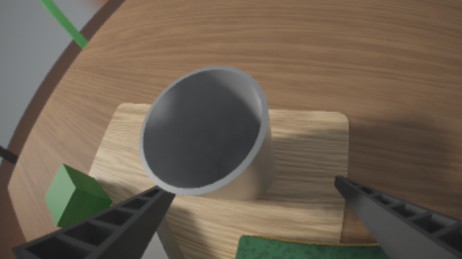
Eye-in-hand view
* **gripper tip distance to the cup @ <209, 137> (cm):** 5.5
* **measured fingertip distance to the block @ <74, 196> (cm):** 17.5
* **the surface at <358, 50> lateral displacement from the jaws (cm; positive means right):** 11.1
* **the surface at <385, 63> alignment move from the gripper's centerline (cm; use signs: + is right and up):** [13.2, 9.1]
